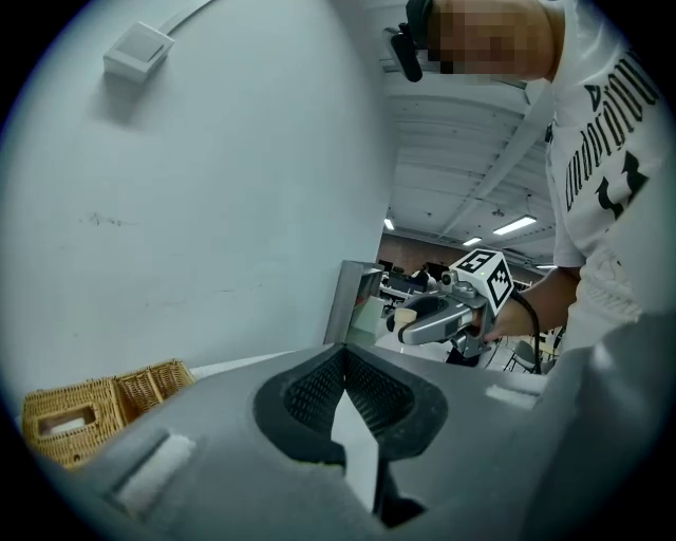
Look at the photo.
Operator: does the surface at x=395, y=150 sit further than 730 millimetres away from the lens
Robot: yes
Operator: How far does the camera sit from the surface at x=210, y=306?
Robot: 323 millimetres
Operator: Of the surface at x=236, y=305 and the surface at x=356, y=219, which is a longer way from the camera?
Robot: the surface at x=356, y=219
Operator: For this image, determine the depth of the surface at x=248, y=154.
Robot: 306 millimetres
Operator: how much deeper in the frame is the surface at x=372, y=183 than the surface at x=237, y=300
Robot: 747 millimetres
Operator: how far the surface at x=248, y=154 from the surface at x=356, y=219
Robot: 806 millimetres
Operator: Based on this photo, what's the distance between the surface at x=372, y=183 and the surface at x=395, y=150?
Robot: 941 millimetres
